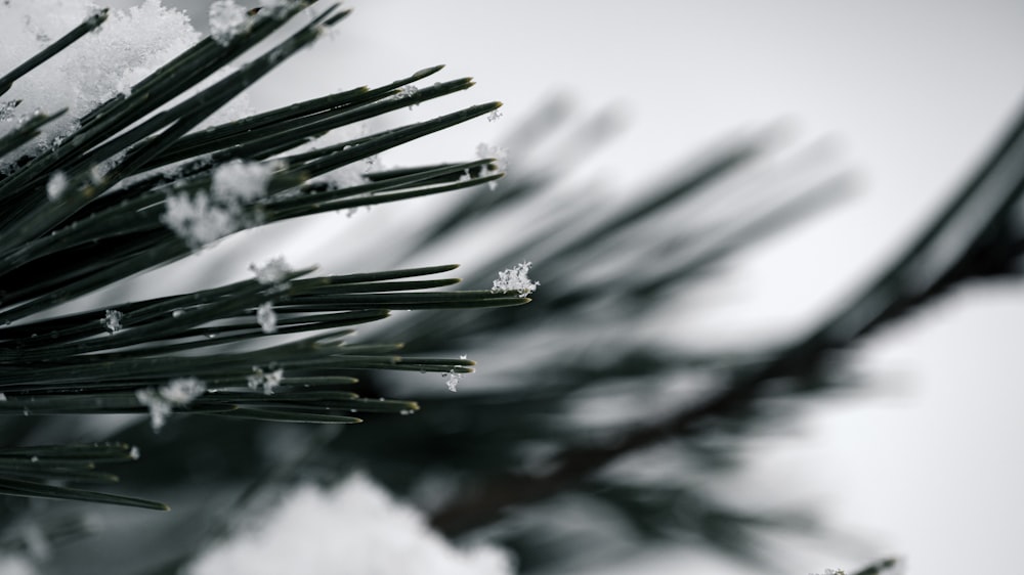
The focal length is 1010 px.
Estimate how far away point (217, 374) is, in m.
0.091
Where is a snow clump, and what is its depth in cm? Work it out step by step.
Location: (217, 203)
Opposite edges: (175, 232), (271, 167)
Apparent size = sqrt((271 - 175)^2 + (232 - 167)^2) = 116 px
Physical size: about 1.0 cm
Depth = focal length * physical size / apparent size = 1010 * 1.0 / 116 = 8.7 cm
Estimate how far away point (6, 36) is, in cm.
10.4
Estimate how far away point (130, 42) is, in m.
0.109
